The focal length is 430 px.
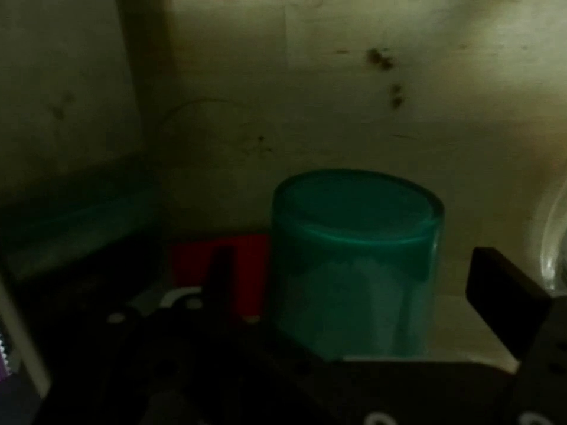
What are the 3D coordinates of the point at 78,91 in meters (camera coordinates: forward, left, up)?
(0.102, 0.049, 0.029)

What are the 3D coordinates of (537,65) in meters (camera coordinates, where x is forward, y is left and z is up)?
(0.165, -0.094, 0.055)

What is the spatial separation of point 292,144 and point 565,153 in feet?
0.368

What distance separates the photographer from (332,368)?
84 millimetres

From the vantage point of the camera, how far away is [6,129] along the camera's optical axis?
0.081 meters

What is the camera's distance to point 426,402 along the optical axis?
8.5 centimetres

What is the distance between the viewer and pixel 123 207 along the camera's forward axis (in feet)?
0.406

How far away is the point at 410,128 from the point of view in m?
0.184

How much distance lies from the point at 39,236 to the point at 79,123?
2.9 centimetres

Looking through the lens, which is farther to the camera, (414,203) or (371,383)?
(414,203)

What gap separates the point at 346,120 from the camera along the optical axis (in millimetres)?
186

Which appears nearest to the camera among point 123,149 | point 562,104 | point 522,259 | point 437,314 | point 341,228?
point 123,149

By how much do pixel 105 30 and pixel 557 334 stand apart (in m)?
0.131

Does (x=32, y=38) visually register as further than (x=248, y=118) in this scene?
No

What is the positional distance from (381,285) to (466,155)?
7.5cm

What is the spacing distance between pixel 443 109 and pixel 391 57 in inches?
1.19

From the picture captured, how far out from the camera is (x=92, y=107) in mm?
107

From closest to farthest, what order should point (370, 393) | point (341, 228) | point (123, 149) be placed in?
point (370, 393), point (123, 149), point (341, 228)

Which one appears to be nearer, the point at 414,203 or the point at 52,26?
the point at 52,26

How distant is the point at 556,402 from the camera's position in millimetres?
75

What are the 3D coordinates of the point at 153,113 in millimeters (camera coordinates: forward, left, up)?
(195, 59, 45)

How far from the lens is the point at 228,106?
189mm

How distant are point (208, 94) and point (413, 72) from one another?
8.5 centimetres
